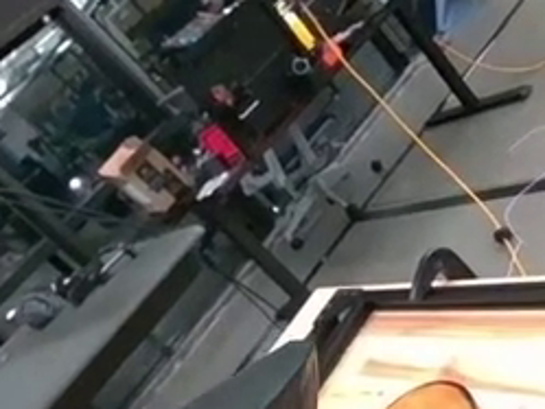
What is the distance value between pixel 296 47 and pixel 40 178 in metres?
1.767

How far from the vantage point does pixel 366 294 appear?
0.899 m

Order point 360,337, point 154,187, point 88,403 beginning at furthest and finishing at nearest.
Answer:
point 154,187 > point 88,403 > point 360,337

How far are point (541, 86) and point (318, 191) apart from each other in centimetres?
123.3

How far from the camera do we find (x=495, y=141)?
312.4 cm

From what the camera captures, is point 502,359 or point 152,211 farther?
point 152,211

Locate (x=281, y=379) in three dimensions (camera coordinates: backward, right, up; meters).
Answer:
(-0.089, 0.001, -0.022)

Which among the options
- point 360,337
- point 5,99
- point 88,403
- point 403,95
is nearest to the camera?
point 360,337

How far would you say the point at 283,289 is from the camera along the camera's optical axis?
3.150m

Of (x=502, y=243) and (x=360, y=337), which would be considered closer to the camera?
(x=360, y=337)

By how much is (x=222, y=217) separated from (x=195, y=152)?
28.6 centimetres

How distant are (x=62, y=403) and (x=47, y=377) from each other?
4.86 inches

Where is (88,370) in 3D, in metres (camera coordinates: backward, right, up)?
(-1.123, -0.265, -0.249)

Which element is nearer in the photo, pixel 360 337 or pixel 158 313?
pixel 360 337

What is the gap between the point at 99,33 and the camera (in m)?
3.856

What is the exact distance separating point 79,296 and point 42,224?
0.235m

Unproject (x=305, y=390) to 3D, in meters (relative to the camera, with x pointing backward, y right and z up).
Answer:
(-0.094, 0.005, -0.025)

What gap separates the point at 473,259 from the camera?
2.518 m

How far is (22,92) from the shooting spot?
12.740 feet

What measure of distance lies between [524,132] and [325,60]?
96.0cm

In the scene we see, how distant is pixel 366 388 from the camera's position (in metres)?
0.770

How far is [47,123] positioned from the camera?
3901 mm

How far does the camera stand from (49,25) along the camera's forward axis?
3923mm
